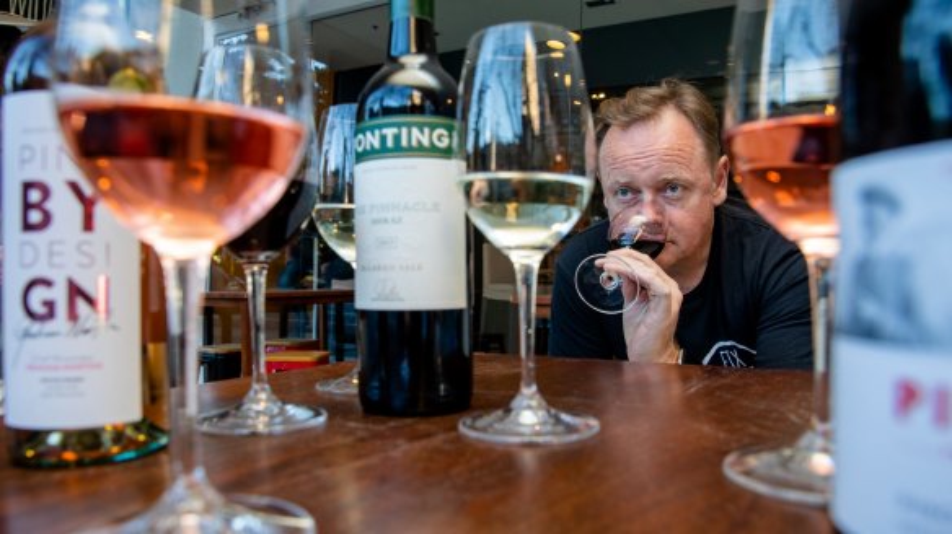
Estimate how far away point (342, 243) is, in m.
0.901
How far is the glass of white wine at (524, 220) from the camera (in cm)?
58.3
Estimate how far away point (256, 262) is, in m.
0.602
